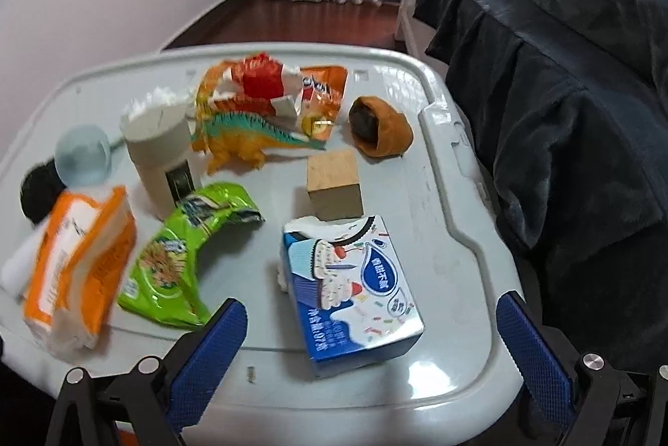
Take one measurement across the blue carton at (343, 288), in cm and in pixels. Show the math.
Real span ≈ 5.4 cm
Edge pixels: (295, 304), (402, 270)
Apparent span = √((402 - 295)² + (304 - 270)²) = 112 px
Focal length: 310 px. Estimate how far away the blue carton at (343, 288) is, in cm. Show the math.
Distance = focal length × real span / apparent span = 310 × 5.4 / 112 = 14.9 cm
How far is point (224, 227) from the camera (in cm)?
21.0
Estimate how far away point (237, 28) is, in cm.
125.8
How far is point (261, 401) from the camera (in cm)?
14.6
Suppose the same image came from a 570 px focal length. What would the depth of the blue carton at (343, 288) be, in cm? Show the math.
Distance = focal length × real span / apparent span = 570 × 5.4 / 112 = 27.5 cm
